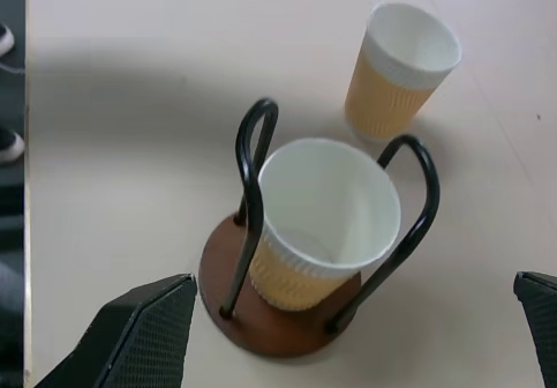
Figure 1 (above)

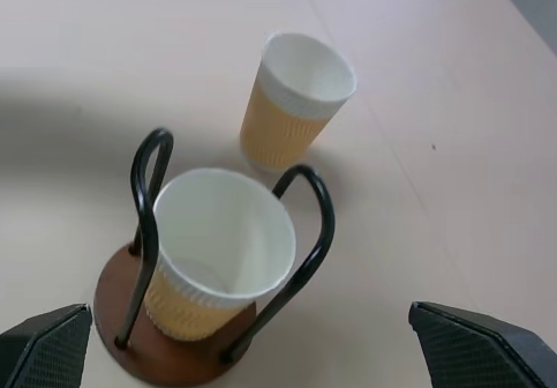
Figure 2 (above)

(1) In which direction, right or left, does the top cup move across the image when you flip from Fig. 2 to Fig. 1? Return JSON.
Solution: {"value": "right"}
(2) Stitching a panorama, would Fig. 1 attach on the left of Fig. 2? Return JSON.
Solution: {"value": "yes"}
